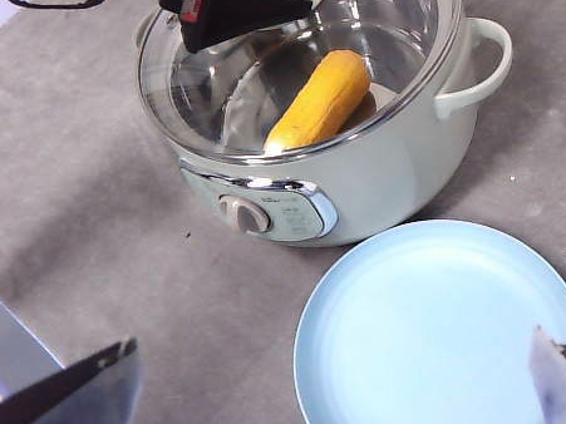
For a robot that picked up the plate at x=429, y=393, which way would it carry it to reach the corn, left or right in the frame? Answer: left
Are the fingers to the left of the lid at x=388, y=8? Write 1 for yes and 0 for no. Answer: 1
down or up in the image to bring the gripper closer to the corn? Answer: up
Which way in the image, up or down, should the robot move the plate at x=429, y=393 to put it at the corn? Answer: up
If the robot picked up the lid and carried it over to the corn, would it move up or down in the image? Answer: down
